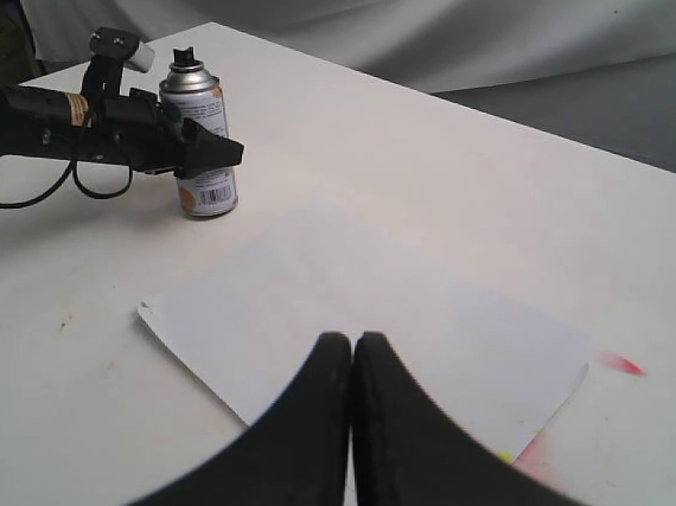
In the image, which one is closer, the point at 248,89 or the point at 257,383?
the point at 257,383

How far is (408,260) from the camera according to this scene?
0.542 m

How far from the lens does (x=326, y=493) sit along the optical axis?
6.1 cm

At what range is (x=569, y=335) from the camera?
0.462m

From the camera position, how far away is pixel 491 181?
25.25 inches

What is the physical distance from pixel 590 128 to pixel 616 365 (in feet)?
2.104

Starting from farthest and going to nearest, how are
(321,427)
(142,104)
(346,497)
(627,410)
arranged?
(142,104) → (627,410) → (346,497) → (321,427)

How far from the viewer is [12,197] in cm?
65.6

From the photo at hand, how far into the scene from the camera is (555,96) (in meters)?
0.980

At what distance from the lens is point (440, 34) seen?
41.92 inches

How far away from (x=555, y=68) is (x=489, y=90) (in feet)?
0.463

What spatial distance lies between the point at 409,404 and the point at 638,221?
1.861ft

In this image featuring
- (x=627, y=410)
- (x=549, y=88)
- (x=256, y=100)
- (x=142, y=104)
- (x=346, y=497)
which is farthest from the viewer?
(x=549, y=88)

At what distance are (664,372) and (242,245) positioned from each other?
0.372m

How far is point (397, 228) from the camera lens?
58.3 cm

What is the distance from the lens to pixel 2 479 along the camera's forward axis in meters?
0.393

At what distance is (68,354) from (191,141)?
208 mm

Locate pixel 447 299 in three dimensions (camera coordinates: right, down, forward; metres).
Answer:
(0.093, 0.039, 0.498)

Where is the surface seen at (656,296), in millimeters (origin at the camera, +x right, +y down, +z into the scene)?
(268, 37, 494)

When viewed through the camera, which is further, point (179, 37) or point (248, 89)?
point (179, 37)

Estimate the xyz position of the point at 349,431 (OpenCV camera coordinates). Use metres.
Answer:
(0.002, 0.032, 0.104)

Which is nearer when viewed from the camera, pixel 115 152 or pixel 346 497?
pixel 346 497

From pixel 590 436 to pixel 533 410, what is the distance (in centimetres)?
3.8
